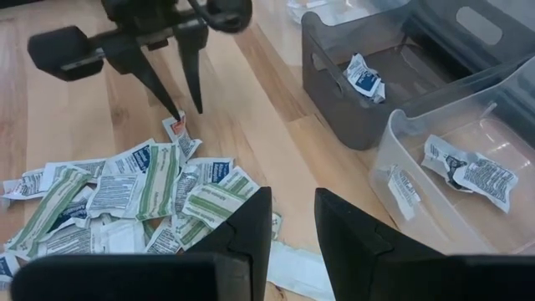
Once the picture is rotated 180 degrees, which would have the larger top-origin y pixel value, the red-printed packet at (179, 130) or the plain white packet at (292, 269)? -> The red-printed packet.
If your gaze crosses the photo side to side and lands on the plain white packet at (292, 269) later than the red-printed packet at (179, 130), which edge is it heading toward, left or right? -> Right.
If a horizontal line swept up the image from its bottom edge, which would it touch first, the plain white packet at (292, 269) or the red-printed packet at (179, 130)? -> The plain white packet.
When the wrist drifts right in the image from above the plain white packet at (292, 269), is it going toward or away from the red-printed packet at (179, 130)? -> Away from.
